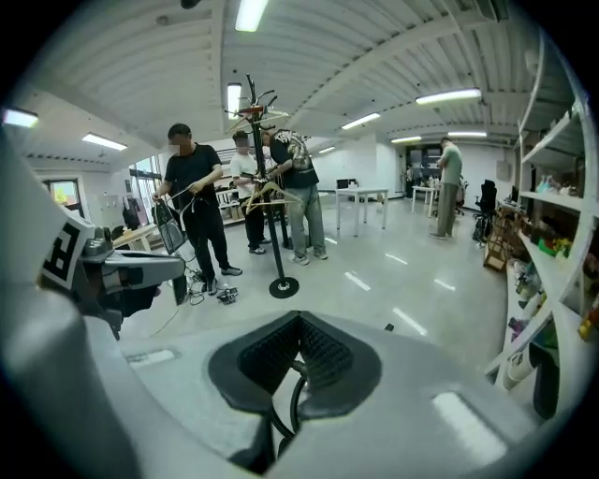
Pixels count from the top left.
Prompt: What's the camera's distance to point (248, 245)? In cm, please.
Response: Its depth is about 206.9 centimetres.

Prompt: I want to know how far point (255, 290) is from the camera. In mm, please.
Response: Roughly 1330 millimetres from the viewpoint.

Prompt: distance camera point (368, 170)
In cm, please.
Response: Around 497.9 centimetres.

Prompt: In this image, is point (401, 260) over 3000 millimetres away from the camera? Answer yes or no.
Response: no

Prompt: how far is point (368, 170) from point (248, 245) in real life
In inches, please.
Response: Approximately 211.8 inches.

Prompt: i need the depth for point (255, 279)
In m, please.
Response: Roughly 1.491 metres.

